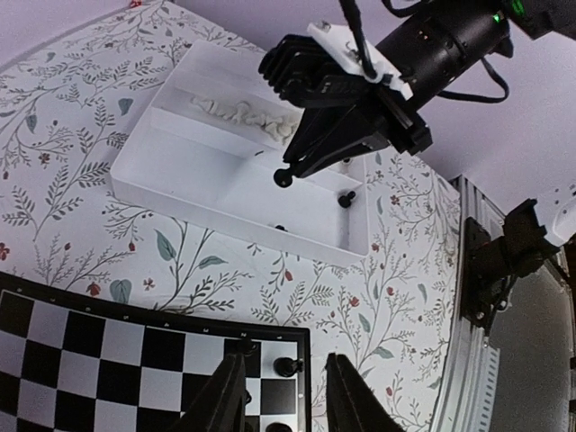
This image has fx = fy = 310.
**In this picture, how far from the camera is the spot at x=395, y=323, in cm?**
32.2cm.

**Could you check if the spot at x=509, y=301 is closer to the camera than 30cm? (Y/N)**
N.

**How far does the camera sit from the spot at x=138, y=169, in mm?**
287mm.

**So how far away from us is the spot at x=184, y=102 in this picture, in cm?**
34.8cm.

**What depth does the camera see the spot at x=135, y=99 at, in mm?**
330mm.

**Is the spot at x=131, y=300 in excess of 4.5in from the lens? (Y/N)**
Y.

